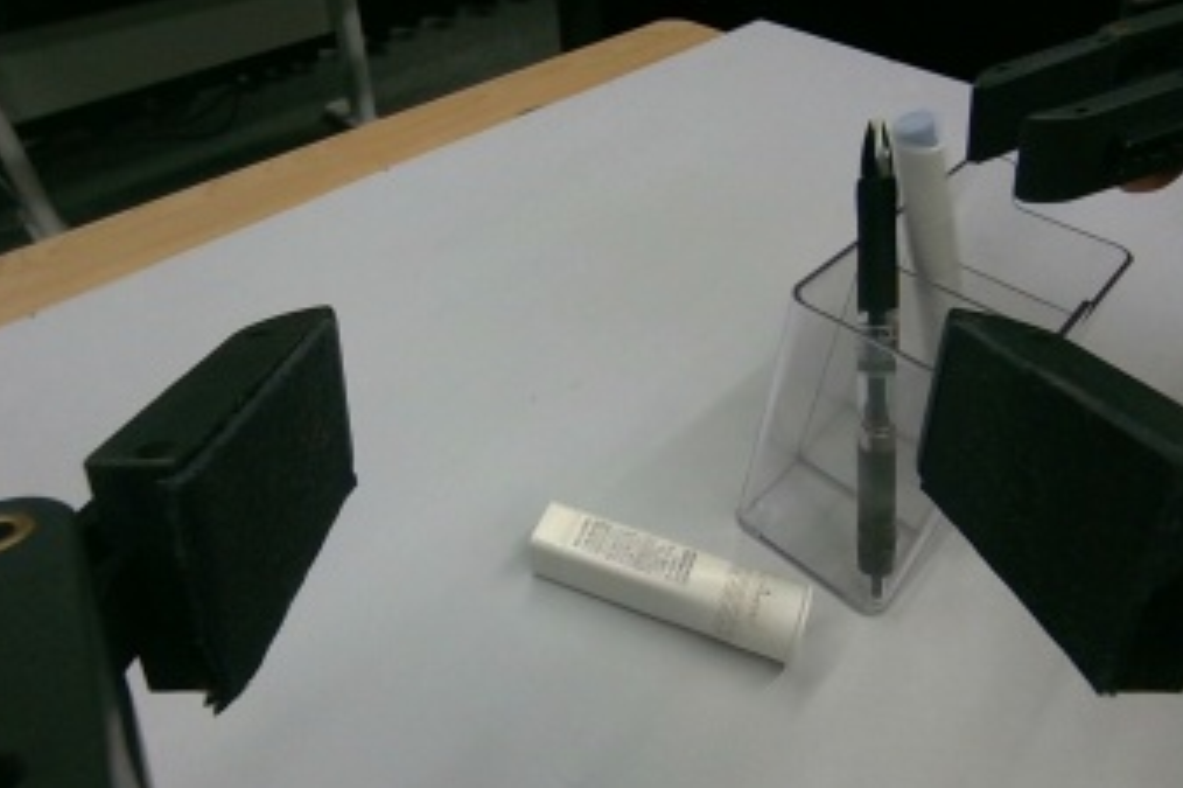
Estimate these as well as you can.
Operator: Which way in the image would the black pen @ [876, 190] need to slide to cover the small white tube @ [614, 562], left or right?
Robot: left
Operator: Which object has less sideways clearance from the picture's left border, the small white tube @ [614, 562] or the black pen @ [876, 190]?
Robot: the small white tube
